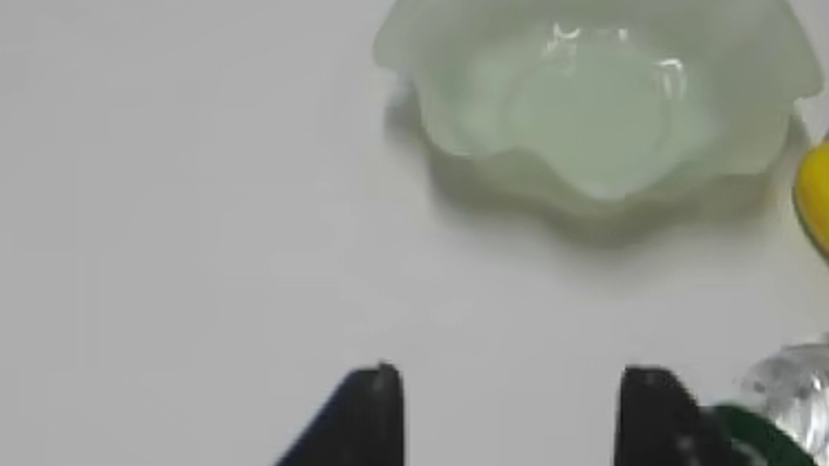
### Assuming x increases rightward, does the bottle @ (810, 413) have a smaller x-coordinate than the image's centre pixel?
no

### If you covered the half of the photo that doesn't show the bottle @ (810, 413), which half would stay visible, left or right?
right

